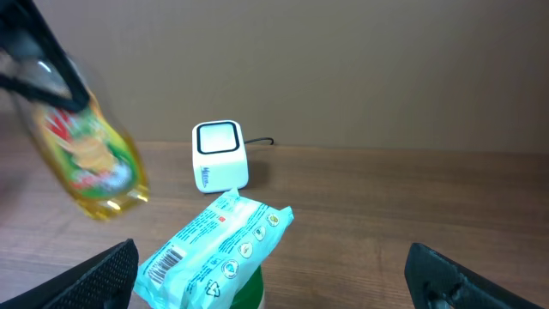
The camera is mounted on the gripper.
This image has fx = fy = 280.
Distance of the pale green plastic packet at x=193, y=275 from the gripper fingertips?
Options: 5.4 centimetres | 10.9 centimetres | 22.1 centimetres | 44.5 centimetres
10.9 centimetres
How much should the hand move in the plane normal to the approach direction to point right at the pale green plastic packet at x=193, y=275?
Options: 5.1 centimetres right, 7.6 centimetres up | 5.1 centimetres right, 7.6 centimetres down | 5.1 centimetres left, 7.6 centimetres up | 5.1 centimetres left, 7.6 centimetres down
5.1 centimetres left, 7.6 centimetres down
